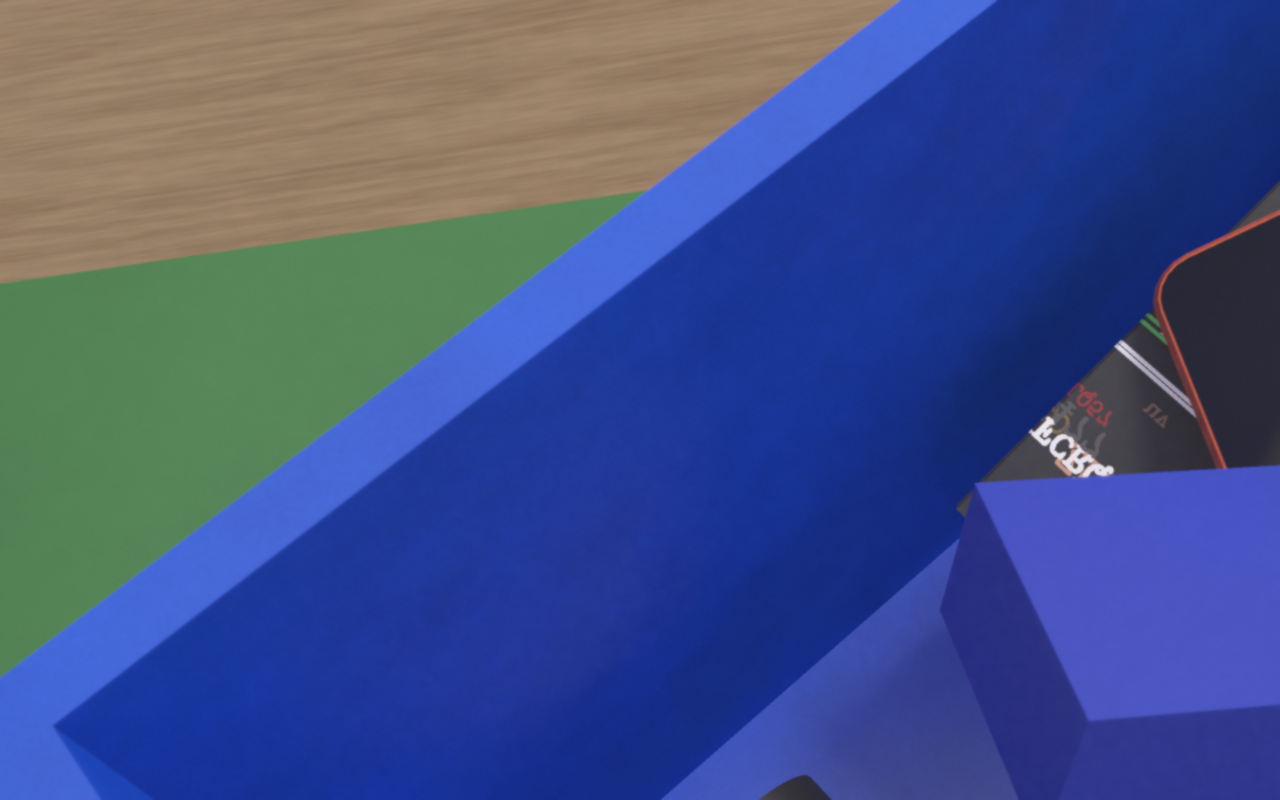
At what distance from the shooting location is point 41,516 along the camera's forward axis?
488mm

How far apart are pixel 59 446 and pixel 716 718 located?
234mm

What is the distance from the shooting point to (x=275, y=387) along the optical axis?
19.73 inches

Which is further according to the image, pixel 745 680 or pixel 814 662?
pixel 814 662

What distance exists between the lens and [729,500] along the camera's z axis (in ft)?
1.04

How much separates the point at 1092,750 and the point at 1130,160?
6.35 inches

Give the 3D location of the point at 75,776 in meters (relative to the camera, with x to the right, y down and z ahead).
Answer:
(-0.074, 0.049, 0.208)

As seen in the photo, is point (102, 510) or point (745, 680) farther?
point (102, 510)

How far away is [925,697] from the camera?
42.2 cm

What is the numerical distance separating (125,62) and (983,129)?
737 mm

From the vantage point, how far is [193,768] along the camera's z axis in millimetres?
244

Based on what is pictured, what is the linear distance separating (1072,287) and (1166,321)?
0.05 m

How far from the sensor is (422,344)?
1.648 ft

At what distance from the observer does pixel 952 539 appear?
44.0 centimetres

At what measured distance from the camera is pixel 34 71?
911 mm

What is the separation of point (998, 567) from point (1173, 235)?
0.18 meters

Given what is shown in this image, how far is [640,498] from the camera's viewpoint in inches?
11.33

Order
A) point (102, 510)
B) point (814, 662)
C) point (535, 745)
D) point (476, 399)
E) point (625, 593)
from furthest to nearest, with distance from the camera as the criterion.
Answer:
point (102, 510), point (814, 662), point (535, 745), point (625, 593), point (476, 399)

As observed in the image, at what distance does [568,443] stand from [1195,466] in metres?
0.14

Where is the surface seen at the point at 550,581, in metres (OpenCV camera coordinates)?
(-0.016, 0.033, 0.285)

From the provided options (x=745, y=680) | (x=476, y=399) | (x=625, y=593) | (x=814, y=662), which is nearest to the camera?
(x=476, y=399)

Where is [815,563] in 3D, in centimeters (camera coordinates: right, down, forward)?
(4.1, 3.9, 37.6)
